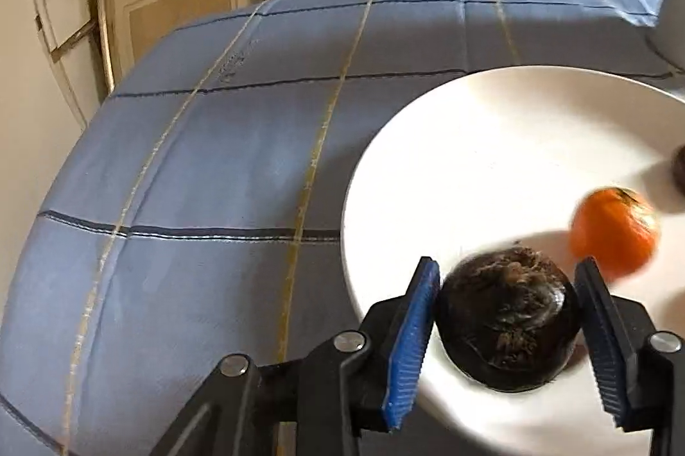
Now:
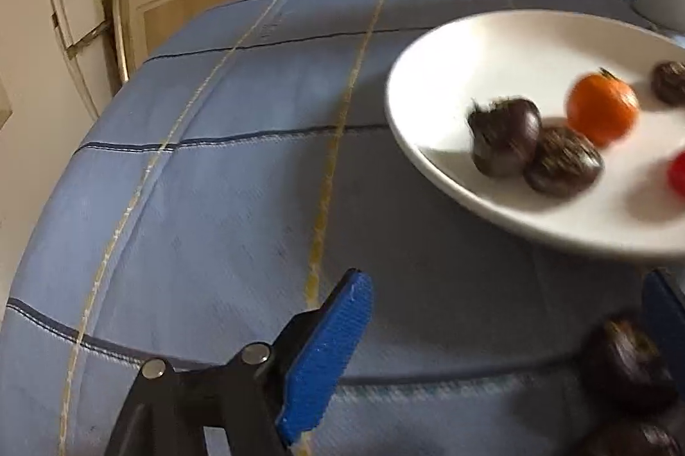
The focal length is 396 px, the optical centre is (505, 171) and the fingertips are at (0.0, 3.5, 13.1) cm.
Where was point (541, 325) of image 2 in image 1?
out of view
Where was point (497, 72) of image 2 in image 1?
[489, 158]
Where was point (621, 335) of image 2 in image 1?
out of view
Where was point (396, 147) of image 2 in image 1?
[345, 286]
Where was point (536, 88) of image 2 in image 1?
[536, 174]
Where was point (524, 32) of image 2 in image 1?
[527, 96]
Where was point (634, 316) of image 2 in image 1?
out of view
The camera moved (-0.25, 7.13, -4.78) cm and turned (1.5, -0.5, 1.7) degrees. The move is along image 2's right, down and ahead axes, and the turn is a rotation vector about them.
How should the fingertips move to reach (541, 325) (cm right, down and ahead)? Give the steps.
Same point in image 1: out of view, so can't triangulate
Depth ≈ 15.9 cm
Right of the camera ≈ 1.5 cm
Down from the camera ≈ 6.6 cm
From the fingertips = (right, down, depth) − fingertips = (1.5, 6.6, 15.9) − (0.0, 3.5, 13.1) = (1.5, 3.1, 2.8) cm
Between the fingers? no
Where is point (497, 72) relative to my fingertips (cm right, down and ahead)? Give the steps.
Same point in image 1: (489, 158)
Lens distortion: small
Without the rotation = (489, 158) rotated by (-1.5, 0.5, -1.7) degrees = (492, 169)
Parallax in y = 169 − 72 = 97 px
Pixels from centre = 169 − 171 = -2 px
Depth = (focal length × move down − pixels from centre × move ahead) ÷ parallax = (396 × 7.13 − (-2) × (-4.78)) ÷ 97 = (2823.48 − 9.56) ÷ 97 = 2813.92 ÷ 97 = 29.0 cm
Right of the camera ≈ -0.7 cm
Down from the camera ≈ -7.4 cm
From the fingertips = (right, down, depth) − fingertips = (-0.7, -7.4, 29.0) − (0.0, 3.5, 13.1) = (-0.7, -10.9, 15.9) cm
Between the fingers? no
